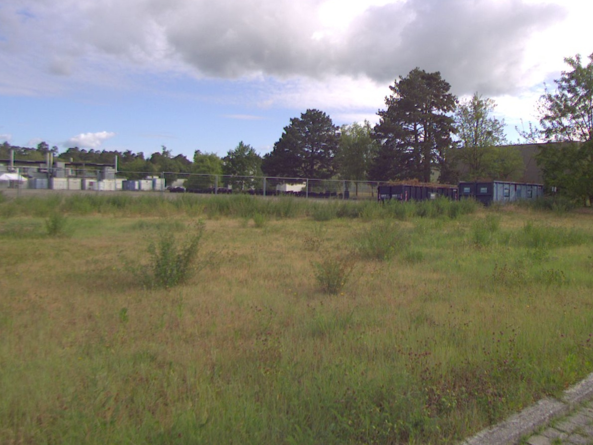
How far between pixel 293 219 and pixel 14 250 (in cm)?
991

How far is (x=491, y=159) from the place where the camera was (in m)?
63.5

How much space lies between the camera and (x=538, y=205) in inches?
1075

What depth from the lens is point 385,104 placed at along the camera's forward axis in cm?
6874

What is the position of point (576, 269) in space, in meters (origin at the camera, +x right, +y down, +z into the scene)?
(4.73, 0.77, 8.02)

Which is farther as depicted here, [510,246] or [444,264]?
[510,246]

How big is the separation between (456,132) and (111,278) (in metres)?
68.7

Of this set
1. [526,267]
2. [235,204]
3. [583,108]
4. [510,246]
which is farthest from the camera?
[583,108]

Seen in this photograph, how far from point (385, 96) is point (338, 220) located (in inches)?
2135

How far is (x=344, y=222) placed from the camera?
17843mm

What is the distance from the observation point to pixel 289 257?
10.0 m

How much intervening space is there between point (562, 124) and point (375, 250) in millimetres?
27771

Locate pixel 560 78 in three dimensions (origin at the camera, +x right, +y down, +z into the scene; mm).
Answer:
(17896, -9322, 31489)

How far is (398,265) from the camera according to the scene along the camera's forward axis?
9.28 metres

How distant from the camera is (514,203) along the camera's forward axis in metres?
26.6

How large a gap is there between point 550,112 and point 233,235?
28418 mm

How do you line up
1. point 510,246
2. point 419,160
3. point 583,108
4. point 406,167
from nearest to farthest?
point 510,246
point 583,108
point 419,160
point 406,167

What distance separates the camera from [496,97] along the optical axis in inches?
2529

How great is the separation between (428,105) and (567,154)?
140ft

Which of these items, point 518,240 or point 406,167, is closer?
point 518,240

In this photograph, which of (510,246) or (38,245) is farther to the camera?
(38,245)

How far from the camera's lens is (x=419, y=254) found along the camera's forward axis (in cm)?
1000

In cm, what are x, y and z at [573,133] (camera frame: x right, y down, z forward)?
(1721, -532, 2907)
